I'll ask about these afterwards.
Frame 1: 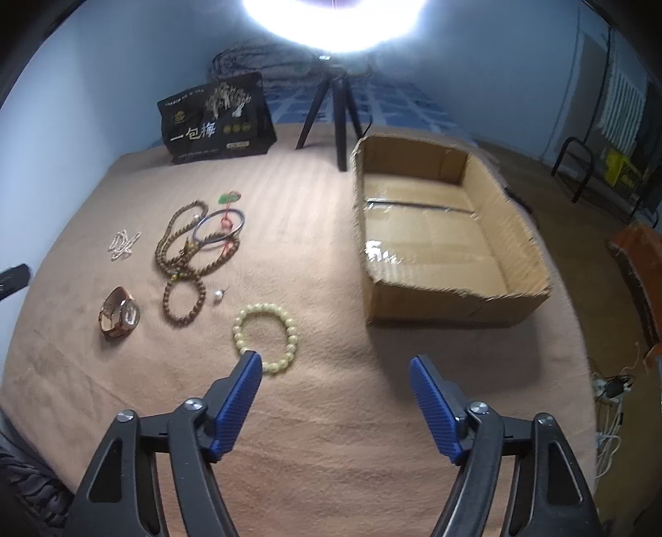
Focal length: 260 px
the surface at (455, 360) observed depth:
19.6 cm.
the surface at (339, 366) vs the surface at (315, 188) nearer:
The surface at (339, 366).
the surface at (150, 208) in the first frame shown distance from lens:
33.4 cm.
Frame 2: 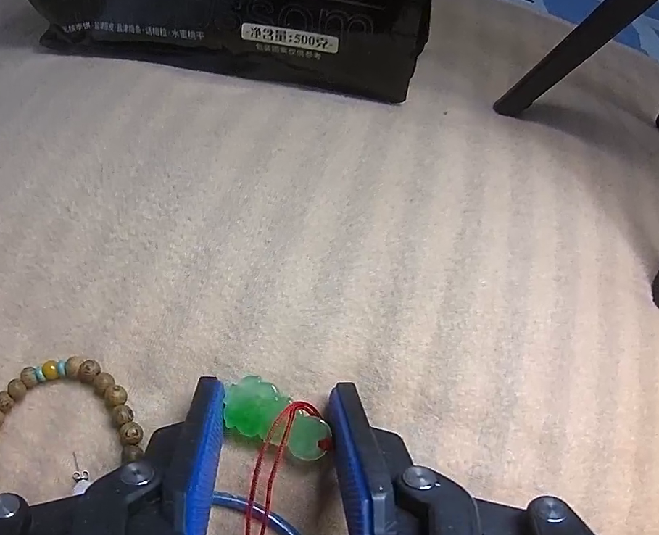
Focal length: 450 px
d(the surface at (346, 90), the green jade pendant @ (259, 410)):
14.9 cm.
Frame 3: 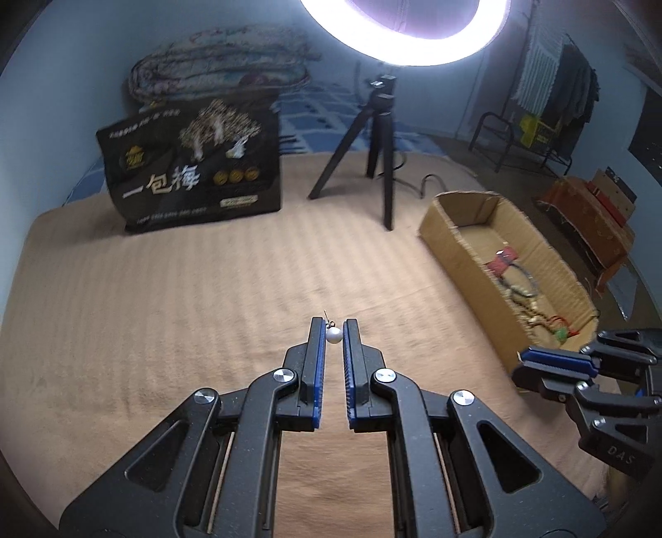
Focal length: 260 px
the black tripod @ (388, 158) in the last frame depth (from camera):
30.5 cm.
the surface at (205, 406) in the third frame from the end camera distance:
6.9 cm.
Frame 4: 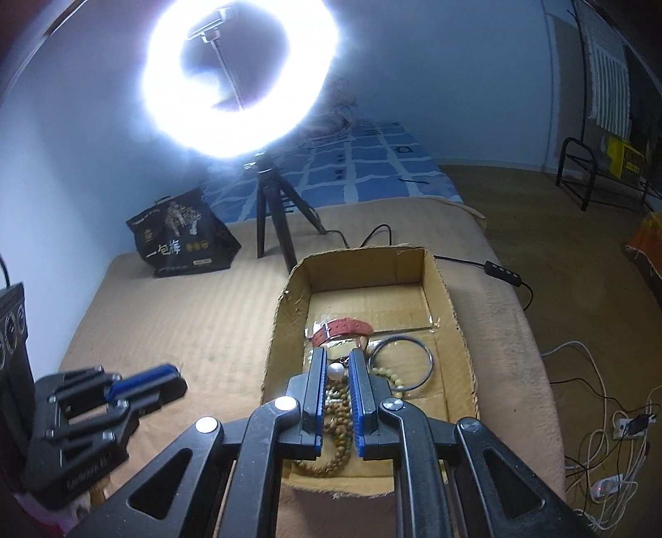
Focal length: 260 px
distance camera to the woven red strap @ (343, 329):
24.3 cm.
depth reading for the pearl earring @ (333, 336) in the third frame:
13.1 cm.
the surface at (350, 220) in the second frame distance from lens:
16.2 cm.
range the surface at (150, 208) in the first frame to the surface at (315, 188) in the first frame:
28.4 cm.
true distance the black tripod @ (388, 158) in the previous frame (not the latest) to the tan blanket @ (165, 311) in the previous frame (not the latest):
31.5 cm.
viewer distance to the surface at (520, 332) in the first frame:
20.7 cm.
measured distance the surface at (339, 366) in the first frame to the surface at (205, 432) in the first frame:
14.3 cm.
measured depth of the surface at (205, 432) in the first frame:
6.2 cm.
